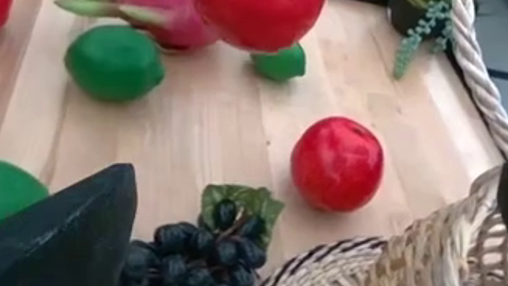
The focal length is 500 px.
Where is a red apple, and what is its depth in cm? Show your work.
Position in the image: (336, 160)
Edge pixels: (337, 117), (337, 210)
Span in pixels = 210 - 117 = 93 px
Real span ≈ 7.9 cm
Depth = focal length × real span / span in pixels = 500 × 7.9 / 93 = 42.5 cm
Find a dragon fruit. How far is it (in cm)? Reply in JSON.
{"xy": [149, 2], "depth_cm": 48.3}
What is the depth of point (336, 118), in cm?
44.1
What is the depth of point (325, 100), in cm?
56.3
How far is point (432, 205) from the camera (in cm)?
50.0
